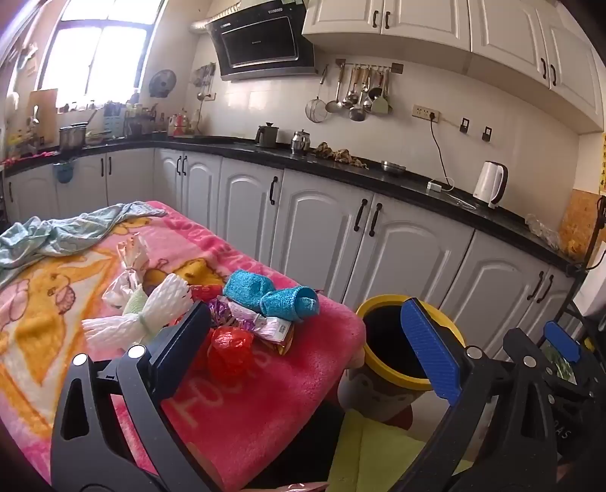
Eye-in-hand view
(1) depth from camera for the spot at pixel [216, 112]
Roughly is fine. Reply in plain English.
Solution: About 176 cm.
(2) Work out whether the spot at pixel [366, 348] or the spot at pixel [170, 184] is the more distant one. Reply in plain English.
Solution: The spot at pixel [170, 184] is farther.
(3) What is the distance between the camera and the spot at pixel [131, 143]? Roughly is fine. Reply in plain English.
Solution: I'd say 125 cm.
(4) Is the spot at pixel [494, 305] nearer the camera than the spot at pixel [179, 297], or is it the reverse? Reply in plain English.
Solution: I'd say the spot at pixel [179, 297].
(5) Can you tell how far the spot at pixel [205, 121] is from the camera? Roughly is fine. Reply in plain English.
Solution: Roughly 185 cm.
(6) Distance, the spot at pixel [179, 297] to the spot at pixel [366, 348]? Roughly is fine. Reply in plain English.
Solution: It's about 32 cm.
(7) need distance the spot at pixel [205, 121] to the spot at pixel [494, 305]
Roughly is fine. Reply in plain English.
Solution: The distance is about 246 cm.
